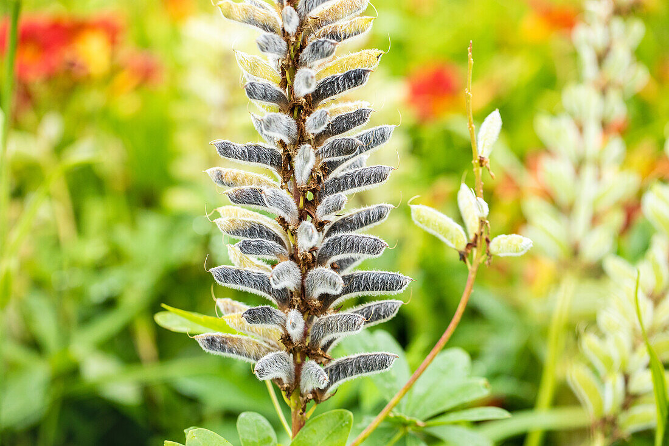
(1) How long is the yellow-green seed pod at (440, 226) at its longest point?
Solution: 2.9cm
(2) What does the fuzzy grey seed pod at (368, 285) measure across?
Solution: 1.0cm
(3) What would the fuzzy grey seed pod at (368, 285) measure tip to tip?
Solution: 3.6cm
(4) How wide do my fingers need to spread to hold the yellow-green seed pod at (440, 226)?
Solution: 1.0cm
